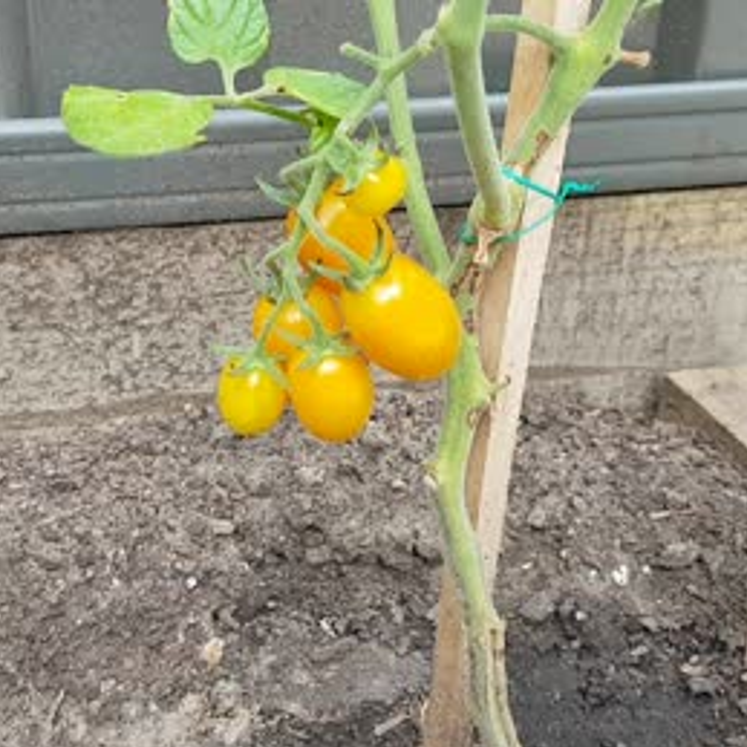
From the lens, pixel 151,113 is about 23.9 inches away.
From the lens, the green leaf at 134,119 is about 23.9 inches away.
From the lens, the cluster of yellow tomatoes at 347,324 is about 24.6 inches away.
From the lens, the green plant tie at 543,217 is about 26.2 inches away.
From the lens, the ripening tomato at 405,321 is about 23.8 inches away.
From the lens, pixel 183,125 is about 23.7 inches away.
